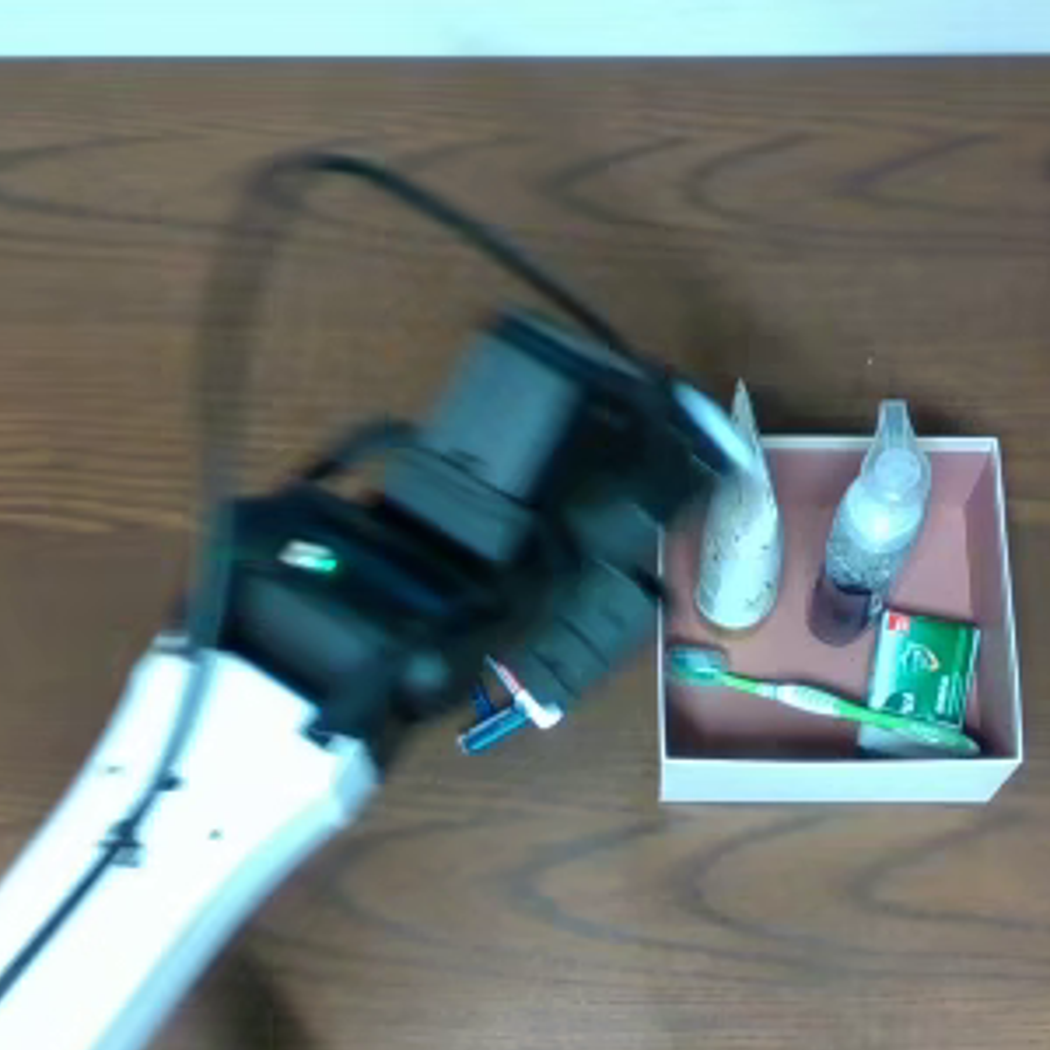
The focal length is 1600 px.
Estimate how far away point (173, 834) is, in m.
0.431
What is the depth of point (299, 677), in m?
0.447
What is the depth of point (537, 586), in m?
0.565
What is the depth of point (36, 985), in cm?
41.4
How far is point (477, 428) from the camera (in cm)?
49.9
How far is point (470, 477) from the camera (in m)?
0.502
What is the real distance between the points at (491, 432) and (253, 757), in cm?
12.9
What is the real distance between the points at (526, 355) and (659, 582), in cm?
17.2
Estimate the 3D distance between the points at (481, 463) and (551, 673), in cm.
15.1
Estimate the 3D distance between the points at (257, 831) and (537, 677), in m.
0.210
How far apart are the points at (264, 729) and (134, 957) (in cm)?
6.9
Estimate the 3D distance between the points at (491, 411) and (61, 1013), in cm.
21.5
